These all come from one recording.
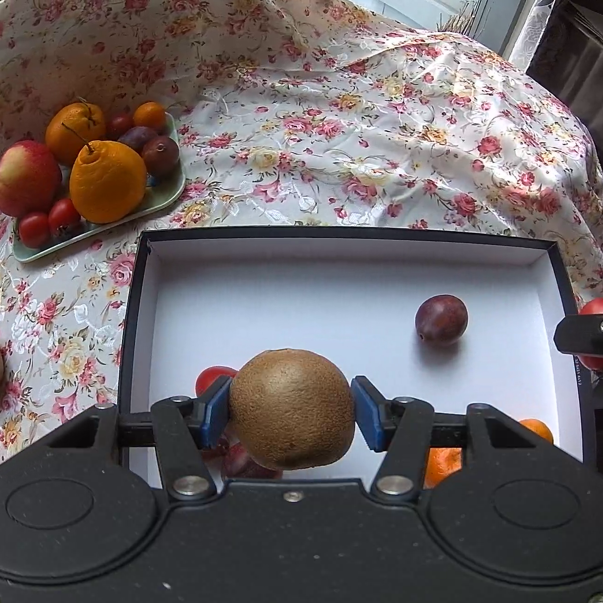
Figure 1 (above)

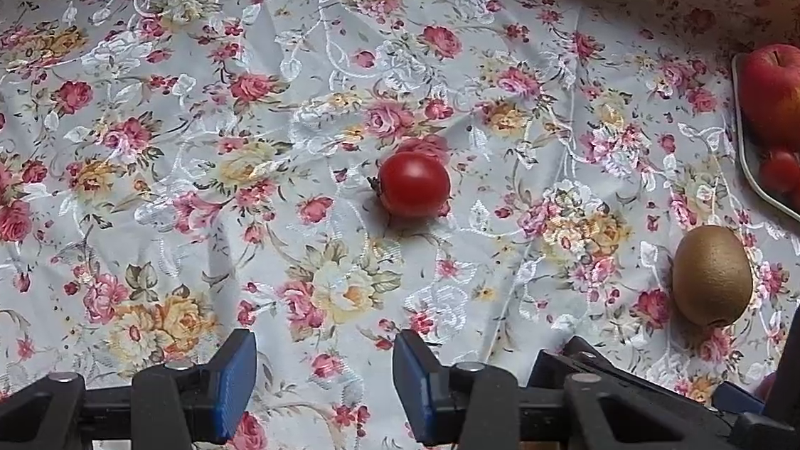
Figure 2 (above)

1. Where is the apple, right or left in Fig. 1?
left
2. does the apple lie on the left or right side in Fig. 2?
right
